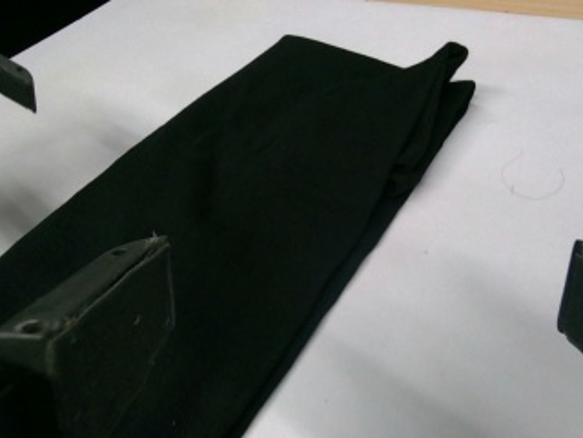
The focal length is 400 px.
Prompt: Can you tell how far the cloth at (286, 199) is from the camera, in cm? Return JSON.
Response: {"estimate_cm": 24.0}

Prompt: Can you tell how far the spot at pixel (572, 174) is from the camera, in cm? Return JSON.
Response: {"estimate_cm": 19.8}

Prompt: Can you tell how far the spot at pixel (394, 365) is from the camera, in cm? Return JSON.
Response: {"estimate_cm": 16.5}

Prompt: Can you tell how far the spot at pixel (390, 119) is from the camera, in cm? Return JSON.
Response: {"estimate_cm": 23.7}

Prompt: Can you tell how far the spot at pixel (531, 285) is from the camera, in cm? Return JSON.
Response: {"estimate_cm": 16.8}

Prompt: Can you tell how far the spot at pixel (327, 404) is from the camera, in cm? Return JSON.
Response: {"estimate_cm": 16.4}

